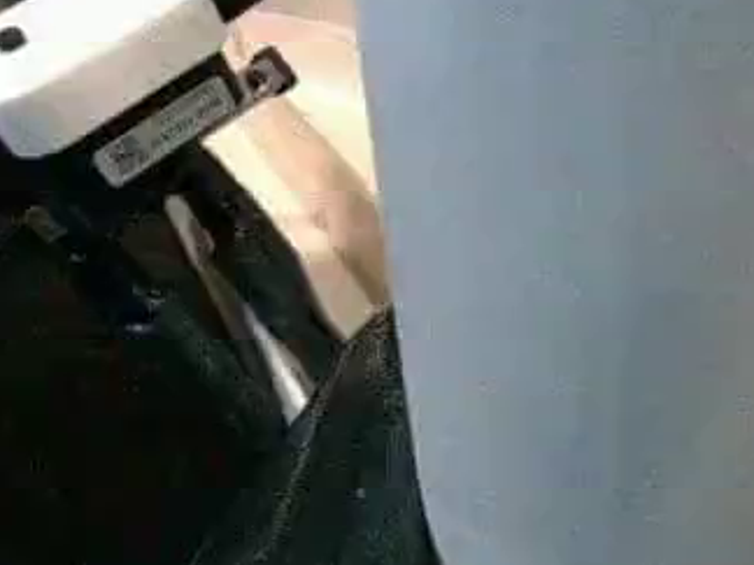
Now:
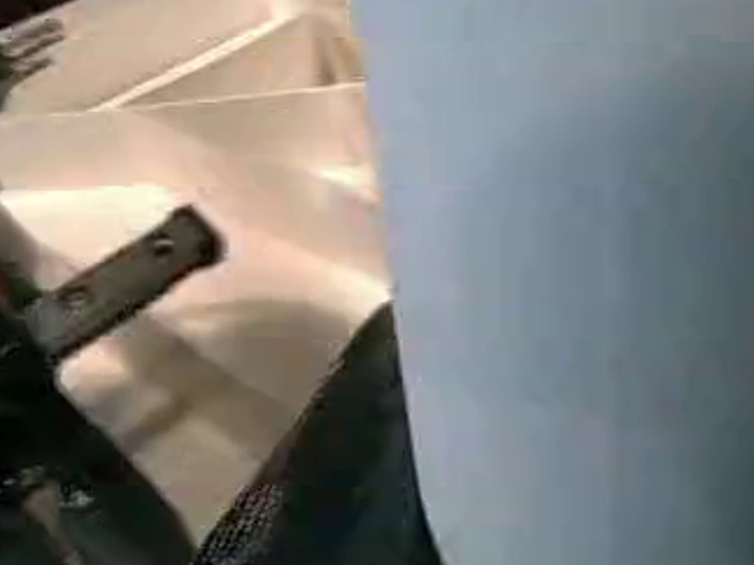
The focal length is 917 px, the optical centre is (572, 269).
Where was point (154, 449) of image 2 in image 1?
hidden
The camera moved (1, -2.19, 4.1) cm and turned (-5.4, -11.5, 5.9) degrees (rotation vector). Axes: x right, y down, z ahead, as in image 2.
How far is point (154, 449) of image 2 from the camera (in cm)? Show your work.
Match in image 1: hidden, so can't triangulate
Depth ≈ 25.0 cm
